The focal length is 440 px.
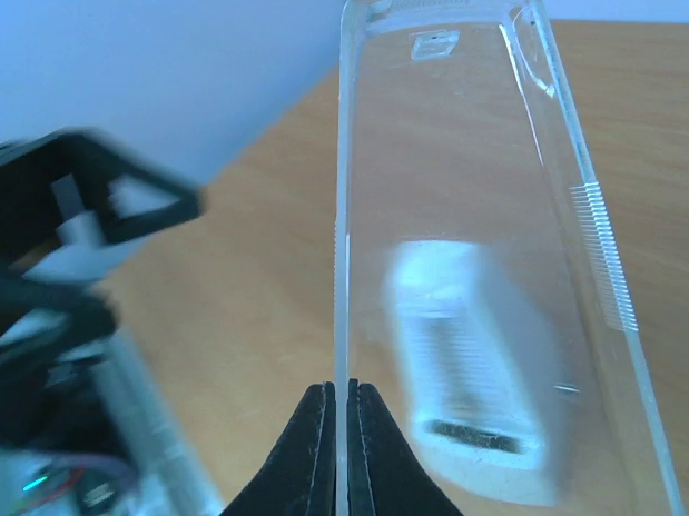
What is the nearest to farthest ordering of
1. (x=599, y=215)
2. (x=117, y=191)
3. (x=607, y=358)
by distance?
1. (x=117, y=191)
2. (x=607, y=358)
3. (x=599, y=215)

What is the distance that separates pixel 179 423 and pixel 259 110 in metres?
0.546

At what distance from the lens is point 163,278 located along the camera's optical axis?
0.609 m

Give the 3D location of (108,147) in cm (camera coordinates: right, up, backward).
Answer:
(-12.5, 5.9, -22.8)

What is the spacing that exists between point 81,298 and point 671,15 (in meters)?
0.663

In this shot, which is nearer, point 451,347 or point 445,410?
point 445,410

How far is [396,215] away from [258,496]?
0.418 m

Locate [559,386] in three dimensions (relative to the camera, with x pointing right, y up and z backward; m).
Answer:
(0.162, -0.097, -0.331)

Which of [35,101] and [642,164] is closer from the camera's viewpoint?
[642,164]

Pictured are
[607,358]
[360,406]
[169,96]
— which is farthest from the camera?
[169,96]

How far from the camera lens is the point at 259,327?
0.483 m

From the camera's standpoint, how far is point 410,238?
44.5 centimetres

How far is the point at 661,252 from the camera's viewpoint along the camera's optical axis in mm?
356

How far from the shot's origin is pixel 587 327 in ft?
1.146

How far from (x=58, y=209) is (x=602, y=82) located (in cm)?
54.9

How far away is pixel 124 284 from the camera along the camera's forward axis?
0.640 metres

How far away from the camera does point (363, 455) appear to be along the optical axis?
6.6 centimetres

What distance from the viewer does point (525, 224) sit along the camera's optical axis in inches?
16.62

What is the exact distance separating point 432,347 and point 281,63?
599mm

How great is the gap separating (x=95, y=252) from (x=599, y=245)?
706 millimetres

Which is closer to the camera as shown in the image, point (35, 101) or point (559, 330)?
point (559, 330)

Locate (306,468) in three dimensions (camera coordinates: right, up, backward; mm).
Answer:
(-5, -29, -61)

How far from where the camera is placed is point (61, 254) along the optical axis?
67.3 cm
